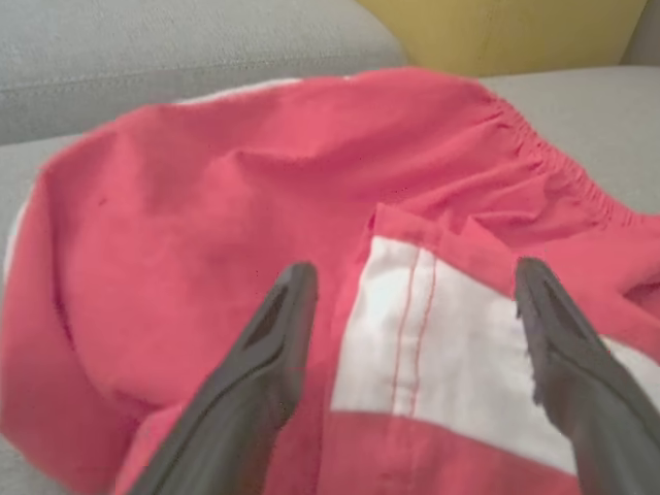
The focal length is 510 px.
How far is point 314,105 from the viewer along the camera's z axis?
195 mm

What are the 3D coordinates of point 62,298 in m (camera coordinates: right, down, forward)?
(-0.065, 0.012, 0.135)

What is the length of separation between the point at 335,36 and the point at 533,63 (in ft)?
0.792

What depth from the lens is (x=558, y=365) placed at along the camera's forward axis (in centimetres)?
7.6

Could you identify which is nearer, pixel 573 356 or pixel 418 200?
pixel 573 356

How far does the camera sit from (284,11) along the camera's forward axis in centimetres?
54.3

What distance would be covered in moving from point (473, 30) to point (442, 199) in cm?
43.5

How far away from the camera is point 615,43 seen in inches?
24.76

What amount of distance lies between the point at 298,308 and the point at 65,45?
0.448 metres

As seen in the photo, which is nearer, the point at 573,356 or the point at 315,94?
the point at 573,356

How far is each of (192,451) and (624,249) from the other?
0.174m

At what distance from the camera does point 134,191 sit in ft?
0.461

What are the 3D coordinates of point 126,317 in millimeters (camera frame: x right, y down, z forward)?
(-47, 16, 128)

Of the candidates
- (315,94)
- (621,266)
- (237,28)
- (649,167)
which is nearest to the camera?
(621,266)

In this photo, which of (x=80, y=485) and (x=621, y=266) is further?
(x=621, y=266)

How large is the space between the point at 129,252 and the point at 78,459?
0.174ft

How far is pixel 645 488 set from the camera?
0.056 m

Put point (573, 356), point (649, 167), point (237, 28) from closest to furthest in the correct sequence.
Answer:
point (573, 356), point (649, 167), point (237, 28)

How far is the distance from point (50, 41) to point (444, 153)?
38.6 cm

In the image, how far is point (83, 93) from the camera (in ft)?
1.442

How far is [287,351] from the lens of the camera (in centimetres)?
8.6

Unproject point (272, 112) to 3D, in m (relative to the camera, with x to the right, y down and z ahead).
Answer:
(-0.020, -0.049, 0.188)

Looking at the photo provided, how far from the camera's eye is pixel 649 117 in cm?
37.8
